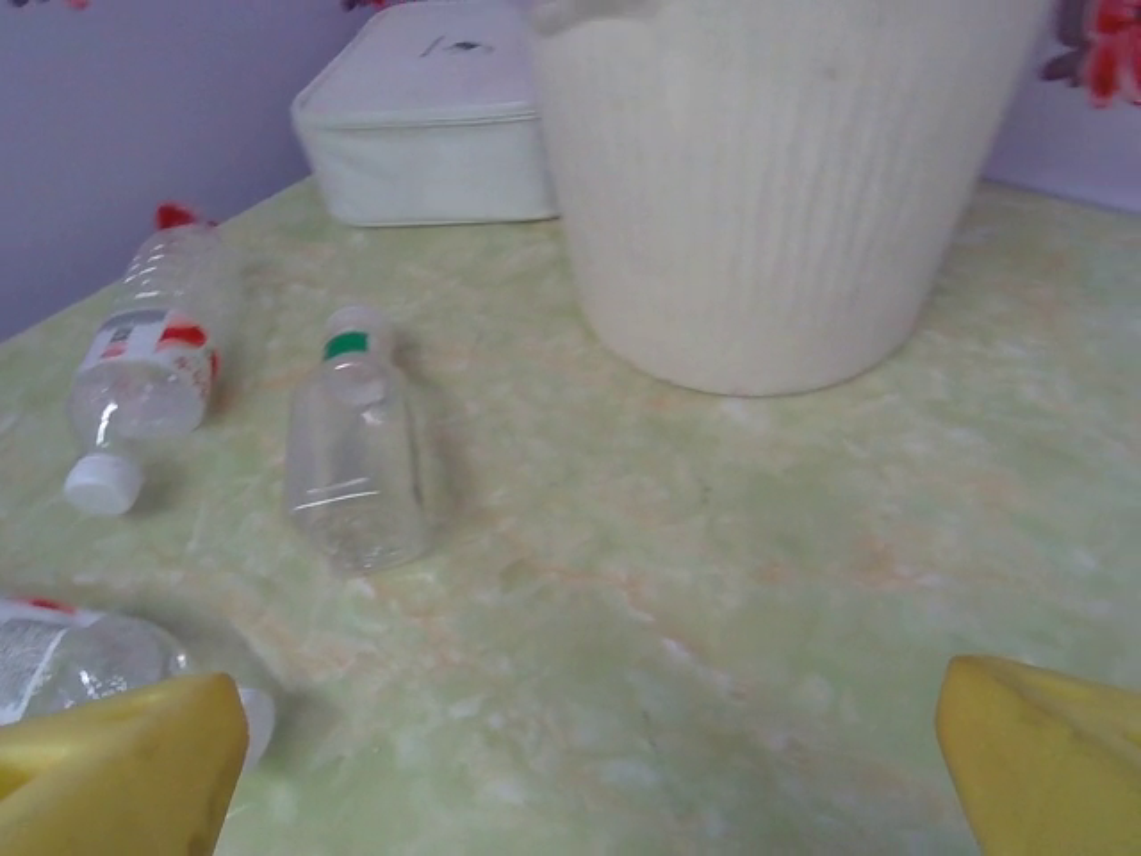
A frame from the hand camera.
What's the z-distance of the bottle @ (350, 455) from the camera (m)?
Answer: approx. 0.323m
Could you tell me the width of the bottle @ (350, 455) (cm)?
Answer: approx. 5.7cm
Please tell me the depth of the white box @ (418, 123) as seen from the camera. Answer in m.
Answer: approx. 0.495m
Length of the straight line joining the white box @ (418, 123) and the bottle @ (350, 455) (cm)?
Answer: approx. 28.8cm
